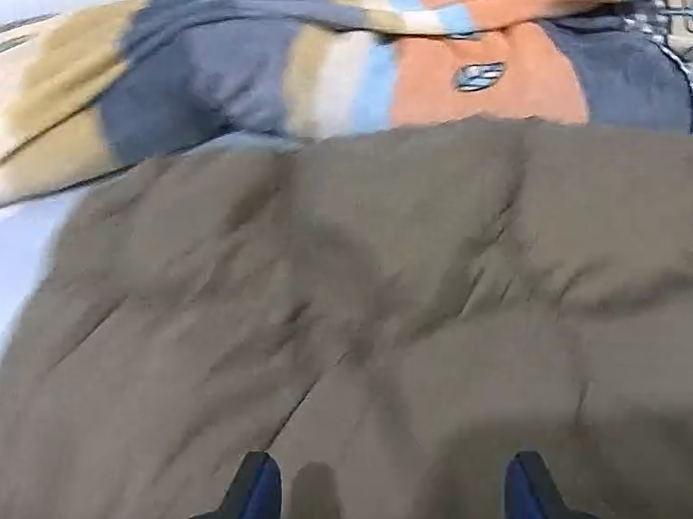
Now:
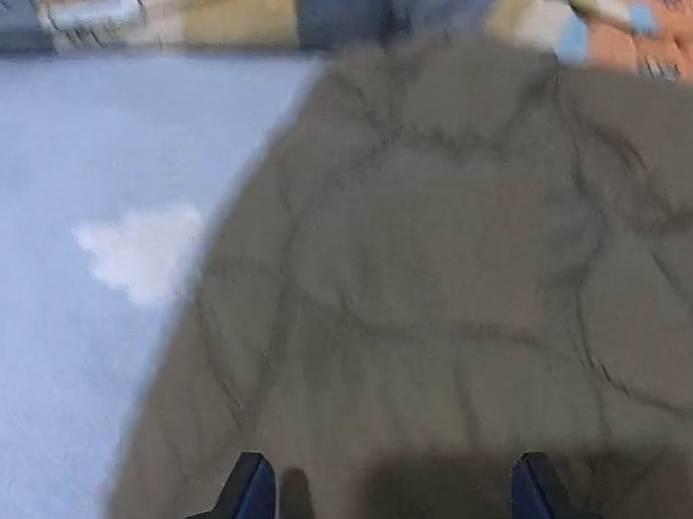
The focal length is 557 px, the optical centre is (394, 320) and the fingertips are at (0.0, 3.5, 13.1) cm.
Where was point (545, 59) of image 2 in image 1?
[273, 158]
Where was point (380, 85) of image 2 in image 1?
[102, 236]
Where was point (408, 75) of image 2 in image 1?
[124, 218]
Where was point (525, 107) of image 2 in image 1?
[240, 230]
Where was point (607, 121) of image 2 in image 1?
[341, 218]
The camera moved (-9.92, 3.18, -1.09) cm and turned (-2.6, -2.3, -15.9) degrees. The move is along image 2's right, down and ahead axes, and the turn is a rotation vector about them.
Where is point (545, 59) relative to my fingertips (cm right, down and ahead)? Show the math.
In image 1: (273, 158)
Lens distortion: too large to triangulate
Estimated depth ≈ 24.4 cm
Right of the camera ≈ 7.4 cm
Down from the camera ≈ -12.8 cm
Offset = (right, down, depth) - fingertips = (7.4, -12.8, 24.4) - (0.0, 3.5, 13.1) = (7.4, -16.3, 11.3) cm
Between the fingers? no
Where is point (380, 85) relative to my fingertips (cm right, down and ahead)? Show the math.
In image 1: (102, 236)
Lens distortion: too large to triangulate
Estimated depth ≈ 24.7 cm
Right of the camera ≈ -0.6 cm
Down from the camera ≈ -11.2 cm
Offset = (right, down, depth) - fingertips = (-0.6, -11.2, 24.7) - (0.0, 3.5, 13.1) = (-0.6, -14.7, 11.6) cm
Between the fingers? no
